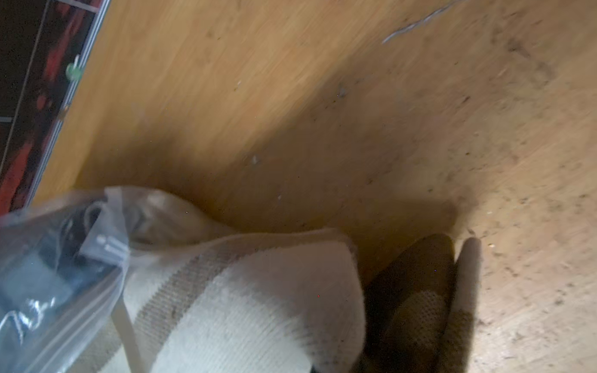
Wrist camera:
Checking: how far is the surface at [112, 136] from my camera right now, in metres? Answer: 0.437 metres
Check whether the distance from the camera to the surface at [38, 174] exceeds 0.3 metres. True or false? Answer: True
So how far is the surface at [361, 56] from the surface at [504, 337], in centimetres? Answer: 21.3 centimetres
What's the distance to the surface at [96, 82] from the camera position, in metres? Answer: 0.451 metres
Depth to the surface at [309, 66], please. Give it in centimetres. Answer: 25.0 centimetres
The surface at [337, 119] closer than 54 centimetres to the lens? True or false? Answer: True
